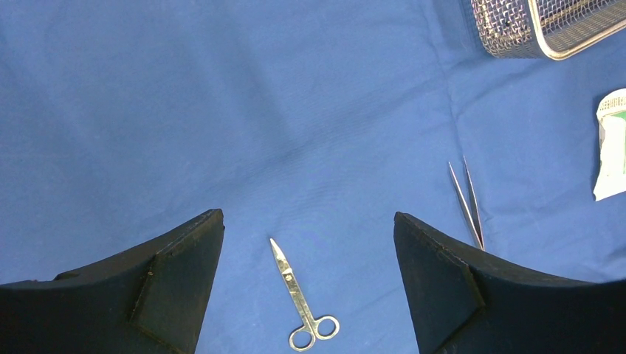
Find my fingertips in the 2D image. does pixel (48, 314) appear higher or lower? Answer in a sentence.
In the 2D image, pixel (48, 314) appears lower than the fingertips.
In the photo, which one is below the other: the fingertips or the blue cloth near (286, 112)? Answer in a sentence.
The fingertips appear below the blue cloth near (286, 112) in the photo.
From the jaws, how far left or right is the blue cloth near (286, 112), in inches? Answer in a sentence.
Measured sideways from the fingers, the position of the blue cloth near (286, 112) is 0.8 in left.
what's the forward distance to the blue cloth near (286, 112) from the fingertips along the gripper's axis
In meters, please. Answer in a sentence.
Ignoring sideways offset, the blue cloth near (286, 112) is ahead of the fingertips along the tool axis by 0.138 m.
